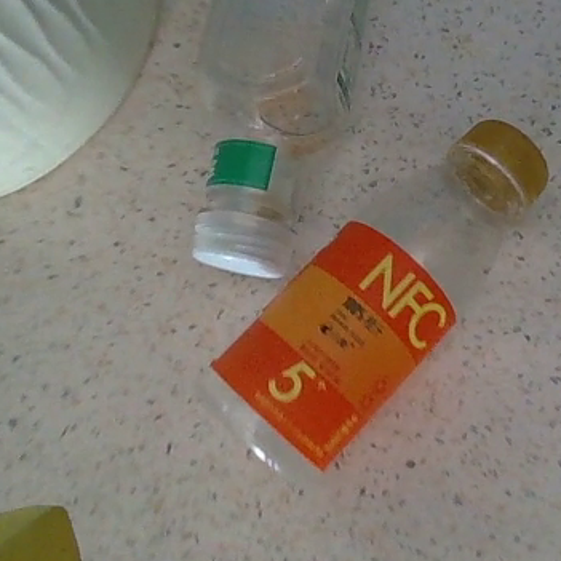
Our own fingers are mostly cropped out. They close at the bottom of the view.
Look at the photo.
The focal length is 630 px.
The bottle at (283,32) sits 21.1 centimeters from the gripper's fingertips.
